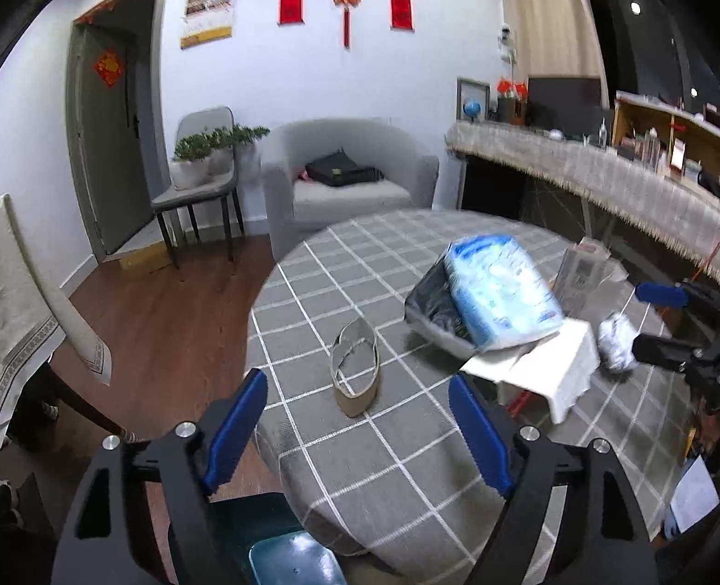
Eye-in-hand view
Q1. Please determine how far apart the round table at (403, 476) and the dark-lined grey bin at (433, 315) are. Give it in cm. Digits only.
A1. 9.2

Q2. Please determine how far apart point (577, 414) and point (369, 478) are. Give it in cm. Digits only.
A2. 14.5

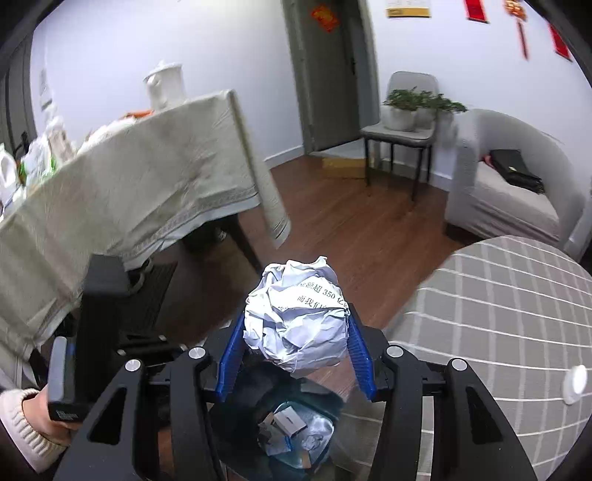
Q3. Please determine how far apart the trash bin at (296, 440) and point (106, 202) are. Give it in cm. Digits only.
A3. 71.6

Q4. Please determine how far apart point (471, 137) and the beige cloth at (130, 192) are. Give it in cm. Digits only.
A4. 111.3

